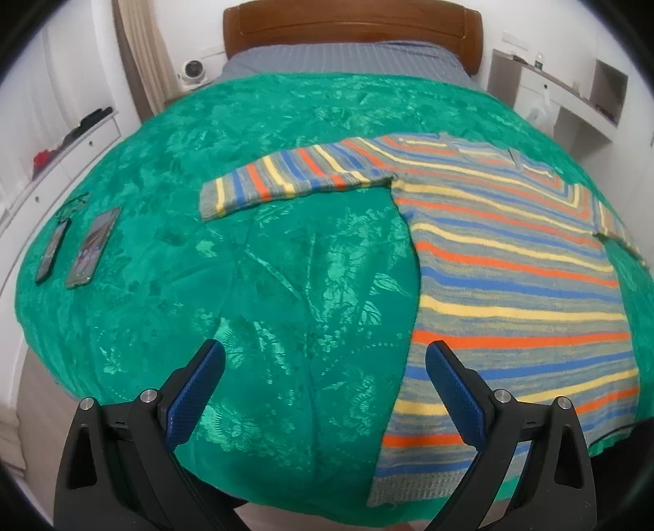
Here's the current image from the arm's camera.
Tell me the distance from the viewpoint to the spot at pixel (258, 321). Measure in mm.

It's roughly 183 millimeters from the lens.

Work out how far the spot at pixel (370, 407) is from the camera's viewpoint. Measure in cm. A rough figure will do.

About 15 centimeters from the camera.

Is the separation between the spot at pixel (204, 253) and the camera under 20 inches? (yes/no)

yes

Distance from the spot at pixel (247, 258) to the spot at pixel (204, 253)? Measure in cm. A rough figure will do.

About 5 centimeters, straight-line.

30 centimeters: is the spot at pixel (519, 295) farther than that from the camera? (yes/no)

no

